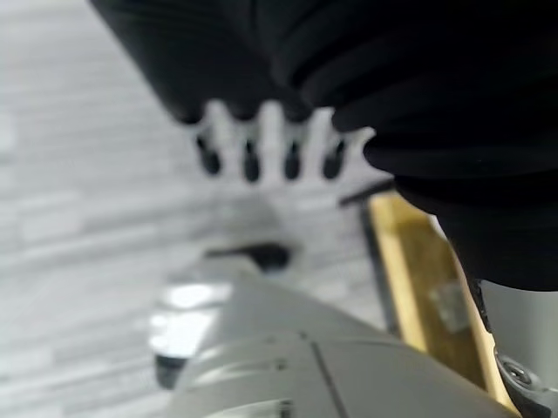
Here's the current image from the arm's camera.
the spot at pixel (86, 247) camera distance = 0.498 m
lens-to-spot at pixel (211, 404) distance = 0.101 m
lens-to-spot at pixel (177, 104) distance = 0.099 m
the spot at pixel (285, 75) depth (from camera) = 0.077 m
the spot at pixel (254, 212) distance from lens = 0.554 m
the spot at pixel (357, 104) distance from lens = 0.072 m
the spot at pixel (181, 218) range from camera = 0.530 m
